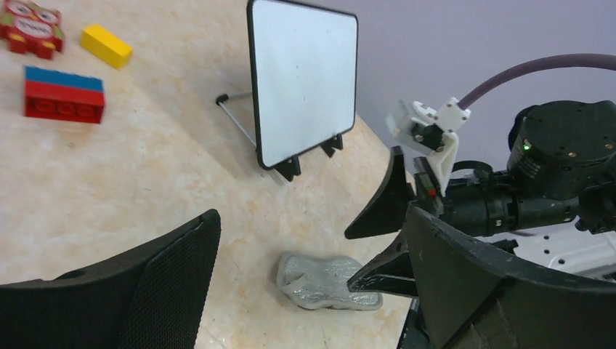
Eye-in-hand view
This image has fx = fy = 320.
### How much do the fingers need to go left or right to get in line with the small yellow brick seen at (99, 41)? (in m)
Left by 0.262 meters

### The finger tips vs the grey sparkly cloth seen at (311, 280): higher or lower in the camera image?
Higher

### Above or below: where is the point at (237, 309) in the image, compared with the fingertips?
Below

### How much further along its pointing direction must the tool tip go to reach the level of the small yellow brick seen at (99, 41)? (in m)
About 0.286 meters

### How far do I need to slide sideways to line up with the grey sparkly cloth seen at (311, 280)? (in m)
Left by 0.003 meters

